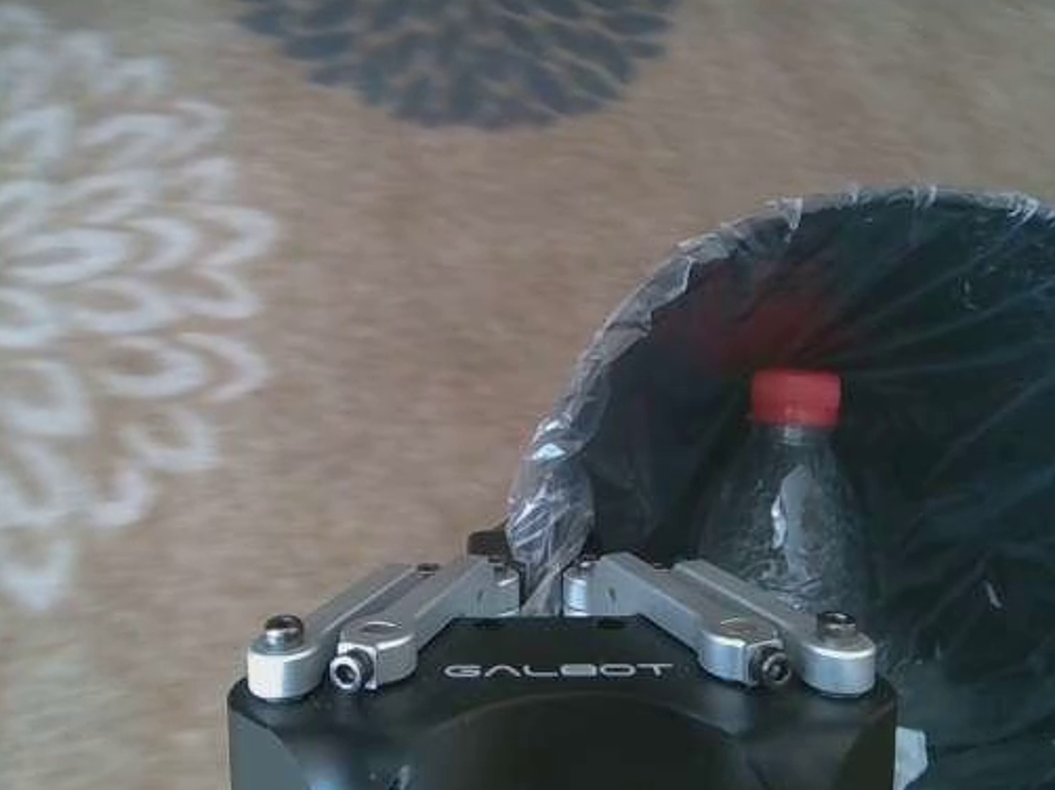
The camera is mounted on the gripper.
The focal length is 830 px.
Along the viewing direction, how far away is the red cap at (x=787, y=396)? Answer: Its depth is about 24.1 cm.
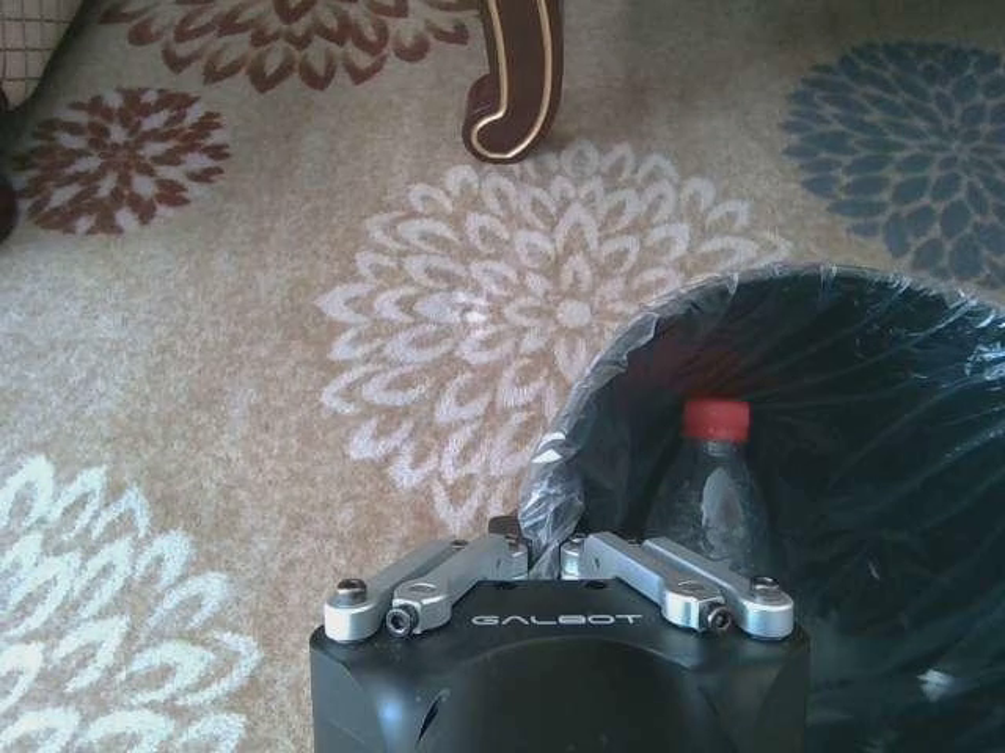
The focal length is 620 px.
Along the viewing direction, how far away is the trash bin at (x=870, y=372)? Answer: Its depth is about 23.5 cm.
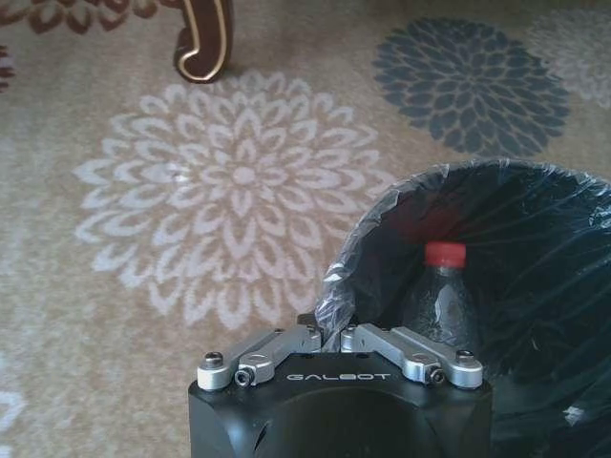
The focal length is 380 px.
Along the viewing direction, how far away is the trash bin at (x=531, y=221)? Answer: Its depth is about 23.1 cm.
